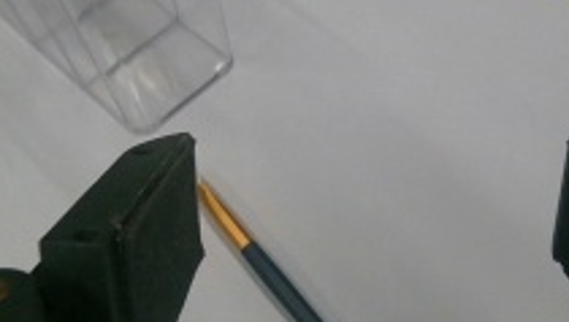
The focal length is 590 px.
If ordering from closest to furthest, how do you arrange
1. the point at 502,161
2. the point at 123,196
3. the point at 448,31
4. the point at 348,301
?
the point at 123,196, the point at 348,301, the point at 502,161, the point at 448,31

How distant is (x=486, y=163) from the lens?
0.244m

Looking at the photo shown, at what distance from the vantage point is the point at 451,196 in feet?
0.780

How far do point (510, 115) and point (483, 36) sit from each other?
0.154 ft

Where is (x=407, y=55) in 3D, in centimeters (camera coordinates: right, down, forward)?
(5.9, -5.0, 27.7)

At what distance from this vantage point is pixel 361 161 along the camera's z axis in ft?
0.819

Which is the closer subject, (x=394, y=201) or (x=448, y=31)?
(x=394, y=201)

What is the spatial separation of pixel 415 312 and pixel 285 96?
0.370 feet

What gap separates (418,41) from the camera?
0.923ft

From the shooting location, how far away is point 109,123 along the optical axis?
0.887 feet

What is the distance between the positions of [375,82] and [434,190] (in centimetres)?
6.1

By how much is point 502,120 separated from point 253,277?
5.05 inches

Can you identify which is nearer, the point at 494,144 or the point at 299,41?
the point at 494,144

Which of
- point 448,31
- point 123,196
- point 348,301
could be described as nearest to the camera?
point 123,196

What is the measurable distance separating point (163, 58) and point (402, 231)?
11.9cm

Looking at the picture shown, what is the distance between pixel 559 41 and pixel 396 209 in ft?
0.403

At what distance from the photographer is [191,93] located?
0.893 feet

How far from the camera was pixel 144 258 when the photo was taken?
0.080 metres

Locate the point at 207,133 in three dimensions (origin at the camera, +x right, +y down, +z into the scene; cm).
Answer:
(-3.3, -1.2, 26.3)

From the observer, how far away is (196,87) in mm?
274

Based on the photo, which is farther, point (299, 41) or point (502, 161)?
point (299, 41)

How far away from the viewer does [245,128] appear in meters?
0.263

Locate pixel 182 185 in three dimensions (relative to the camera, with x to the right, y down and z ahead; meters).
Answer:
(-0.016, 0.004, 0.098)
